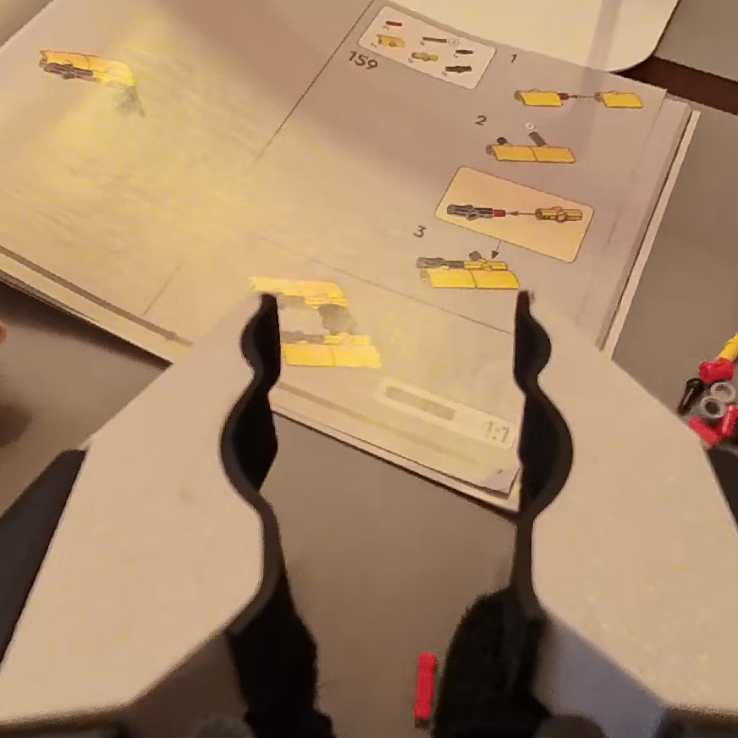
### Which of these two is further from the camera: the open instruction booklet at x=138, y=122, the small red pin at x=425, y=689? Reply in plain English.
Of the open instruction booklet at x=138, y=122 and the small red pin at x=425, y=689, the more distant from the viewpoint is the open instruction booklet.

### Estimate the camera's range to the spot at pixel x=450, y=52. Answer in millimeters. Reply in plain English.
The z-distance from the camera to the spot at pixel x=450, y=52 is 291 mm.

### Compute the norm of the vector from the spot at pixel x=208, y=71 to the open instruction booklet at x=138, y=122. Answer in millimeters. Reply in plain English.
The real-world distance between the spot at pixel x=208, y=71 and the open instruction booklet at x=138, y=122 is approximately 37 mm.

